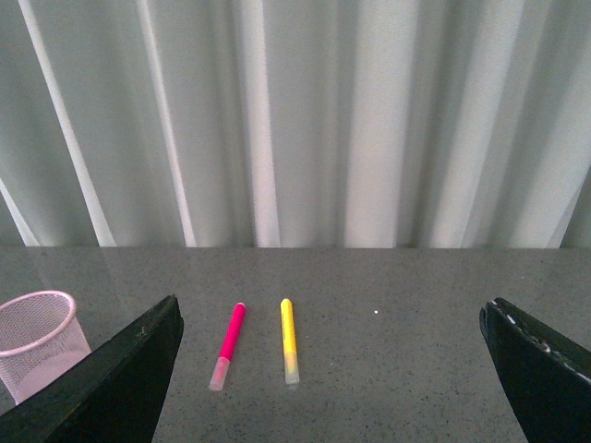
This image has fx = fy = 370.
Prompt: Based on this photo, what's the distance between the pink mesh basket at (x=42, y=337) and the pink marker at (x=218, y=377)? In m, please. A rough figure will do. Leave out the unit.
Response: 0.19

